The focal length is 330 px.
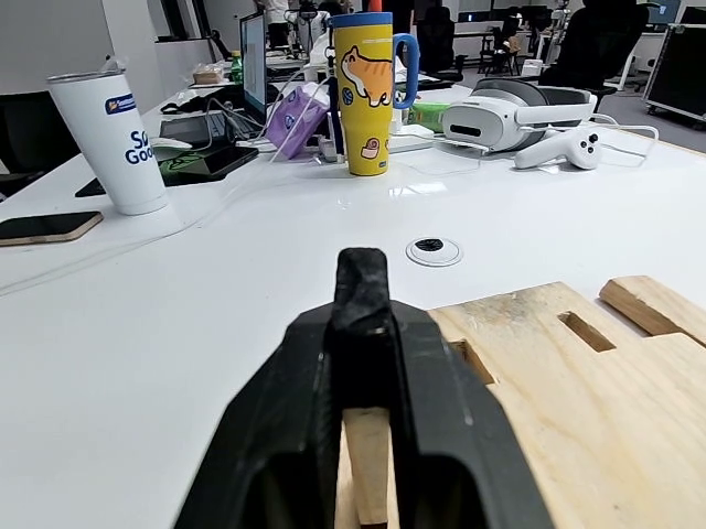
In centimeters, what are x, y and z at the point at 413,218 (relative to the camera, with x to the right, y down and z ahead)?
(6.5, -8.5, 40.8)

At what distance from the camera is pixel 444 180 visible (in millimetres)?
510

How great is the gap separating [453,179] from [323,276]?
0.30 metres

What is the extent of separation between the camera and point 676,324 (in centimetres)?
22.1

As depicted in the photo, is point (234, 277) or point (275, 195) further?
point (275, 195)

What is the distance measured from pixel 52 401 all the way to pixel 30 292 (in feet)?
0.56

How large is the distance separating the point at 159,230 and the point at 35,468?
0.989ft

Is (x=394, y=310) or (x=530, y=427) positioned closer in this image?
(x=394, y=310)

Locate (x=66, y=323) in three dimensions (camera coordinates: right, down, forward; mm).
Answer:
(-248, 30, 282)

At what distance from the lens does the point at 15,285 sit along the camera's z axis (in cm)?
33.2

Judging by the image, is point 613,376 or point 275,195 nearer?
point 613,376

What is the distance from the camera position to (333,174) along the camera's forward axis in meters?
0.56

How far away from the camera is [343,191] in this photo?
0.50m

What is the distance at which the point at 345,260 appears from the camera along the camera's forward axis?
9.2cm

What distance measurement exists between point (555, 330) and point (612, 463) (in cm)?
8.5

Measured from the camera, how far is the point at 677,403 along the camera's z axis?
0.17 m

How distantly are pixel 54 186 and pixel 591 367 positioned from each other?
80.3 cm

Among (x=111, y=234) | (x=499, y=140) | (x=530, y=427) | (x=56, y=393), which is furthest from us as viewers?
(x=499, y=140)

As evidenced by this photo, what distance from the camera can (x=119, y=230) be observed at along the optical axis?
0.43 m

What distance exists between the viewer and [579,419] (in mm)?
168

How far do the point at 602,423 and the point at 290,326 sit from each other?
6.76 inches

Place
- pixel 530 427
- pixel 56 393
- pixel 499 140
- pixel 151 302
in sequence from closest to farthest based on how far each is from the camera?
1. pixel 530 427
2. pixel 56 393
3. pixel 151 302
4. pixel 499 140

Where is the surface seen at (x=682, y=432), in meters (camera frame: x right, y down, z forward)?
(0.156, 0.070, 0.160)
